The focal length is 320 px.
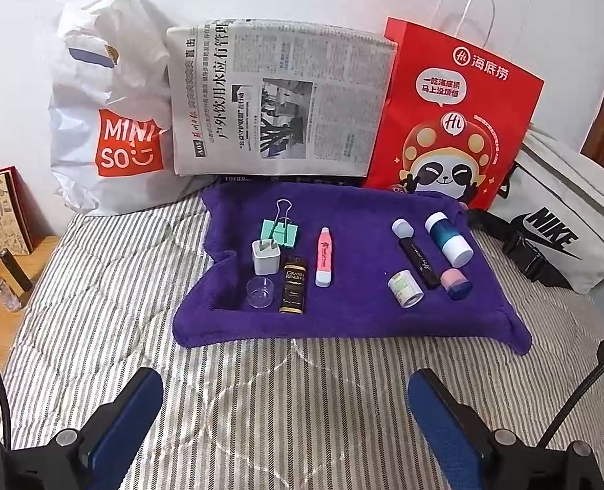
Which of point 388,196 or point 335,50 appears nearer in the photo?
point 335,50

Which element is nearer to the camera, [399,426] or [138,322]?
[399,426]

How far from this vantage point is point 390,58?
328 mm

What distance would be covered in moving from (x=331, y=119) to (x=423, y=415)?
1.197 ft

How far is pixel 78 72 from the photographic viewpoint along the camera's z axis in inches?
8.27

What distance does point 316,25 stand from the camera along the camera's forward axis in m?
0.316

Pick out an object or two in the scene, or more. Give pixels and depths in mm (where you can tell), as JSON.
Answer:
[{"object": "dark Grand Reserve tube", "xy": [294, 285], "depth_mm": 321}, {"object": "pink-topped blue jar", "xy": [456, 284], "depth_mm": 341}, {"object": "pale Nike waist bag", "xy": [567, 225]}, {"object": "red Haidilao paper bag", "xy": [455, 117], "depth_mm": 371}, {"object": "white charger plug", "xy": [265, 257], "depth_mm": 323}, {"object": "white cap", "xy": [403, 227], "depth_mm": 399}]

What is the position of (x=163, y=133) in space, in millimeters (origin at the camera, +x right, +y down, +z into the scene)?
(-147, -125, 304)

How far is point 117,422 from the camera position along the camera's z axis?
65mm

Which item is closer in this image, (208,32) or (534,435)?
(534,435)

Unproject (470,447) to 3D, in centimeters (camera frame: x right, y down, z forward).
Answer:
(4.5, 5.0, 6.0)

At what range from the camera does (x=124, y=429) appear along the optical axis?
0.218 feet

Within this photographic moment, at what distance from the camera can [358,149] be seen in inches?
16.20

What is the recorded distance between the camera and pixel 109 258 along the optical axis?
1.108 feet

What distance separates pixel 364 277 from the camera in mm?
354

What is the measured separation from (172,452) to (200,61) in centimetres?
40.4

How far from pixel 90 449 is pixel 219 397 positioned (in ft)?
0.675

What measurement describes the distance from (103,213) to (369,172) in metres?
0.385
